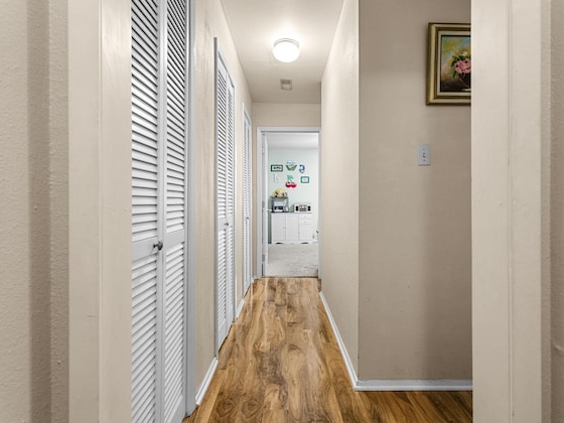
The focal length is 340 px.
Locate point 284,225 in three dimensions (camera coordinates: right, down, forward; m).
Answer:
(0.07, 0.35, 8.77)

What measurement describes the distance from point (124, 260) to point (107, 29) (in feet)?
1.53

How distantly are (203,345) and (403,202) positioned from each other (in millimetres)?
1429

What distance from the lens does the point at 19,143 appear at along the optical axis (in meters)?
0.58

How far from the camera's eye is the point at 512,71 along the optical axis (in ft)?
2.21

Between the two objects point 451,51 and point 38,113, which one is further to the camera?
point 451,51

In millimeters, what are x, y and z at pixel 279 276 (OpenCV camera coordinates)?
(-32, 983, 5182)

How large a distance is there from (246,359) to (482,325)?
1.93m

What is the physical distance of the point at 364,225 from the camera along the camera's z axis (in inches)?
78.5

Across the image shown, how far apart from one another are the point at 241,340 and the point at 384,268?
4.44 feet

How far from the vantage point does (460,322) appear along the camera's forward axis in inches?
78.4

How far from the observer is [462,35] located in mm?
1972

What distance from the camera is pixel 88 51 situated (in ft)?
2.08

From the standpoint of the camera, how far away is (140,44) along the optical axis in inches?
45.8

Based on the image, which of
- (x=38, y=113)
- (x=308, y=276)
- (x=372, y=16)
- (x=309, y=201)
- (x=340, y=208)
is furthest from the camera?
(x=309, y=201)

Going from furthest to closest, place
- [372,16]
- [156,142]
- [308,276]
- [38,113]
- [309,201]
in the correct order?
[309,201], [308,276], [372,16], [156,142], [38,113]

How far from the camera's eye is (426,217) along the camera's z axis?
199 centimetres

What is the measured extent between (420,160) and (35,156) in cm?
186

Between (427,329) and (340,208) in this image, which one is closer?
(427,329)

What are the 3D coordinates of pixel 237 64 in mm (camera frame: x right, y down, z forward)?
(-441, -1456, 3432)

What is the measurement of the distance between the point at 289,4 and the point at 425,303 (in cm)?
230

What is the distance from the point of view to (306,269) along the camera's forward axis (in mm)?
5626

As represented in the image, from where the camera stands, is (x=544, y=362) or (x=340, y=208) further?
(x=340, y=208)
